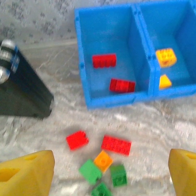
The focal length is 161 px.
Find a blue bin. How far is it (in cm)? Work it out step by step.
Location: (110, 99)
Endpoints: (79, 59), (148, 52)
Size in the image = √((148 − 79)² + (59 − 52)²) = 69 px
Physical size ≈ 14.7 cm
Depth = focal length × physical size ÷ size in the image = 161 × 14.7 ÷ 69 = 34.3 cm
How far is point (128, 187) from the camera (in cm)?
34.1
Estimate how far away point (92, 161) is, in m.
0.332
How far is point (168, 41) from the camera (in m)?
0.492
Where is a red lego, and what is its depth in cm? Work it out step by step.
Location: (116, 144)
Endpoints: (102, 141), (129, 148)
Size in the image = √((129 − 102)² + (148 − 141)²) = 28 px
Physical size ≈ 6.2 cm
Depth = focal length × physical size ÷ size in the image = 161 × 6.2 ÷ 28 = 35.6 cm
